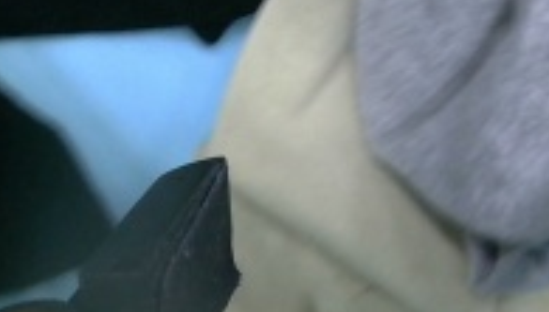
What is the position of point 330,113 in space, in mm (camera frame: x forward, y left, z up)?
(166, -16, 11)

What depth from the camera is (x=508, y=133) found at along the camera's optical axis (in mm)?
134

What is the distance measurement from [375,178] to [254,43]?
0.05 metres

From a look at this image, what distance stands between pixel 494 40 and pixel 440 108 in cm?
2.1

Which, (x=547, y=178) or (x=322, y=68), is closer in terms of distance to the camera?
(x=547, y=178)

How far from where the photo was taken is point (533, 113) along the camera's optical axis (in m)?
0.13

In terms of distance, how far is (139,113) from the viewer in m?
0.18

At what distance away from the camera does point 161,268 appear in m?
0.07

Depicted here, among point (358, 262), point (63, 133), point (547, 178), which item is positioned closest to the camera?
point (547, 178)

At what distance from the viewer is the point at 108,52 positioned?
6.98 inches

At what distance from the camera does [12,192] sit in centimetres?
16.6

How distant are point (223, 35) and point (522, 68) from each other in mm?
82

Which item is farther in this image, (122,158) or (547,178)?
(122,158)

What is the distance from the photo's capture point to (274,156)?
161 mm

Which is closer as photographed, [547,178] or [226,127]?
[547,178]

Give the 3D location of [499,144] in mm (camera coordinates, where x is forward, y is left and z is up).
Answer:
(135, -52, 3)

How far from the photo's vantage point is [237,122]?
0.16 meters

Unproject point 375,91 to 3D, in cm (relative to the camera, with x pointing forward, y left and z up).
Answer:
(16.2, -2.7, 1.7)

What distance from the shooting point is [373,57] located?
163 mm

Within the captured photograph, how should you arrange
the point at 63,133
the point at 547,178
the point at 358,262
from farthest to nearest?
the point at 63,133, the point at 358,262, the point at 547,178

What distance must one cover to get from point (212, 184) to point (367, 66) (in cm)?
8.1

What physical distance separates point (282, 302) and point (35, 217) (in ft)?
0.22

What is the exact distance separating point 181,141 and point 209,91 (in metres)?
0.02
